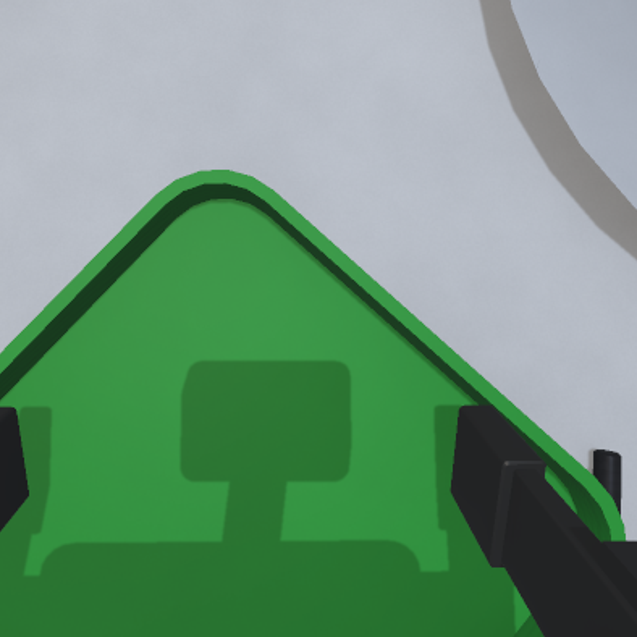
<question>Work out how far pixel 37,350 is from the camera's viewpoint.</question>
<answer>roughly 4.8 in</answer>
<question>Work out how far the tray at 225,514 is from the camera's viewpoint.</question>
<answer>roughly 5.1 in</answer>
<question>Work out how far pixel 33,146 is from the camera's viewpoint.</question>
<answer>roughly 5.2 in</answer>
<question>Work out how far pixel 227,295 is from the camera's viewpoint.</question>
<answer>roughly 5.2 in</answer>
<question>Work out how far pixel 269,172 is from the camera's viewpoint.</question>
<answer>roughly 5.4 in</answer>
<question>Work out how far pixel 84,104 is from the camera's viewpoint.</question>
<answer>roughly 5.3 in</answer>
